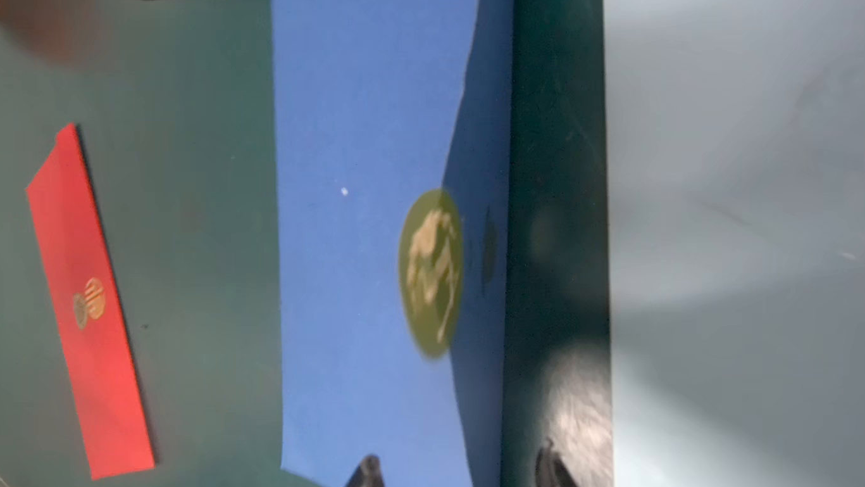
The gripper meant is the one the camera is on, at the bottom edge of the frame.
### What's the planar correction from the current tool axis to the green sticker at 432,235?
0.4 cm left, then 5.0 cm up.

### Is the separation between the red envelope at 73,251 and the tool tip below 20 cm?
No.

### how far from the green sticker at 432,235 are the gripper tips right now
5.3 cm.

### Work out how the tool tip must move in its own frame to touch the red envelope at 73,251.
27.4 cm left, then 5.6 cm down, then 20.7 cm forward.

